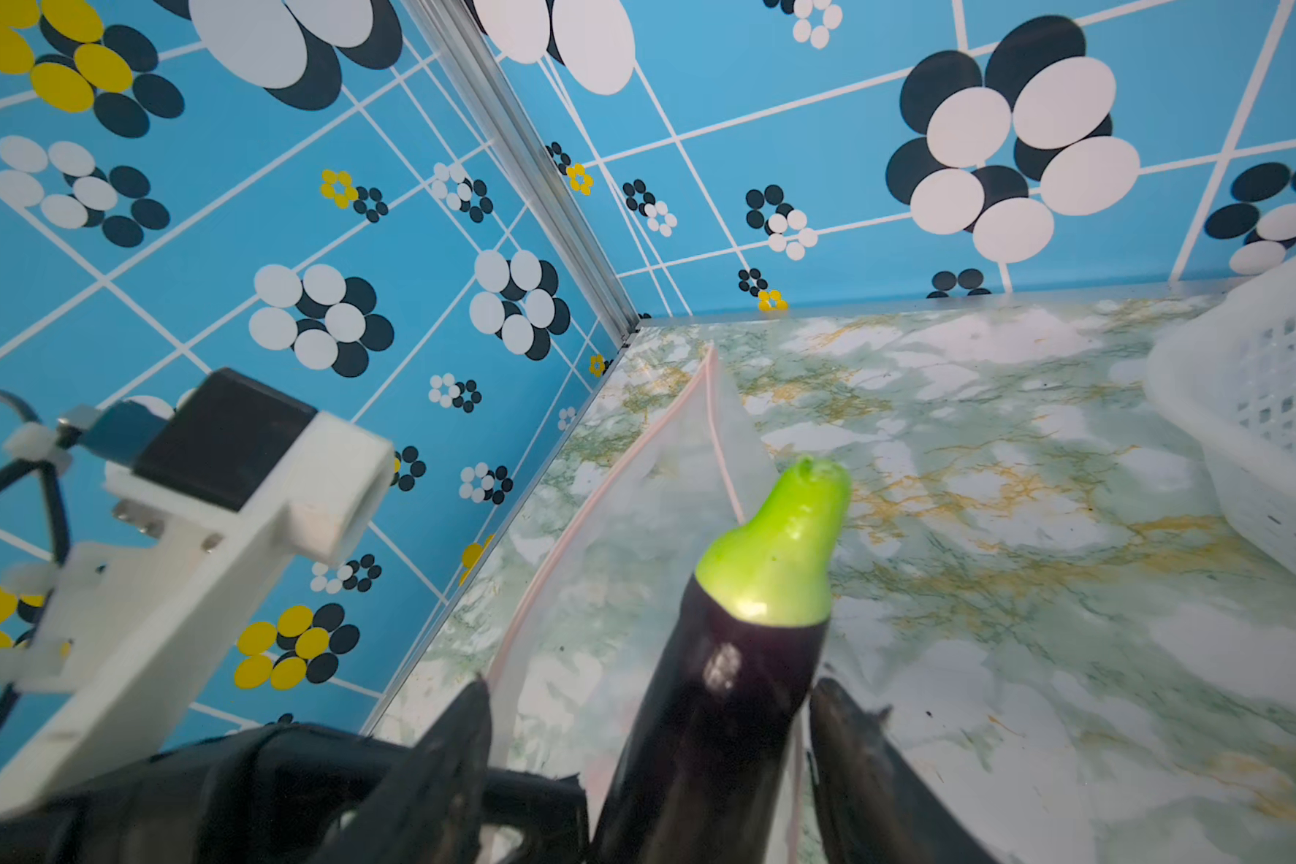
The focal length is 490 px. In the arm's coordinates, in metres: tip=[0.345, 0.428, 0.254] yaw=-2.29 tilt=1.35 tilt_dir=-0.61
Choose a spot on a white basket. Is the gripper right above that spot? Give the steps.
White basket: pixel (1215, 375)
Going straight down, the gripper lands at: (652, 719)
Gap right in the picture: about 0.227 m
Gap up in the picture: about 0.152 m
Picture right, in the arm's axes = (cos(yaw), sin(yaw)) = (cos(-2.29), sin(-2.29)) = (-0.659, -0.752)
Picture up, in the arm's axes = (-sin(yaw), cos(yaw)) = (0.752, -0.659)
Move = gap right * picture right + gap up * picture up = 0.227 * (-0.659, -0.752) + 0.152 * (0.752, -0.659) = (-0.035, -0.271) m
New position = tip + move = (0.345, 0.428) + (-0.035, -0.271) = (0.310, 0.157) m
Distance to move = sqrt((-0.035)^2 + (-0.271)^2) = 0.273 m
Lined up (within 0.02 m)? 0.273 >= 0.02, so no
